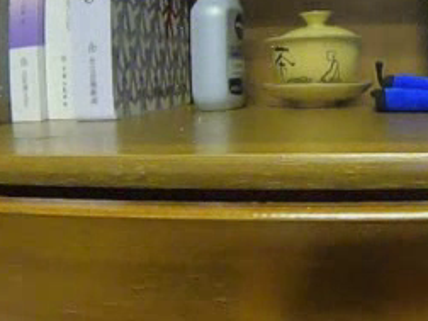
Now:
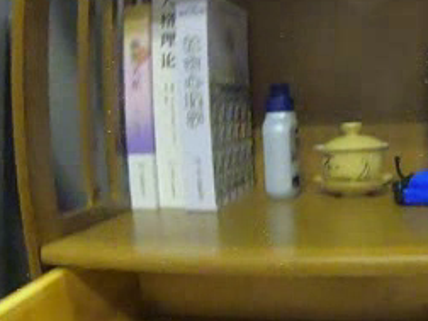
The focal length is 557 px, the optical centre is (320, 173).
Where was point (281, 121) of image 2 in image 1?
[216, 3]
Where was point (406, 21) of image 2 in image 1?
out of view
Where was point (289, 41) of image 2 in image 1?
out of view
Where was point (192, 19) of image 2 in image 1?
out of view
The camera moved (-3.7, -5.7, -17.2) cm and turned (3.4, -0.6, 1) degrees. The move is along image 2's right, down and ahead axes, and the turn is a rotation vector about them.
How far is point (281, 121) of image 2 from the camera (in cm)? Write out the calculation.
Match in image 1: (216, 3)
Lens distortion: too large to triangulate
Estimated depth ≈ 58.8 cm
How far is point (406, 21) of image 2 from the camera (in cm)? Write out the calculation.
Match in image 1: out of view, so can't triangulate
Estimated depth ≈ 67.8 cm
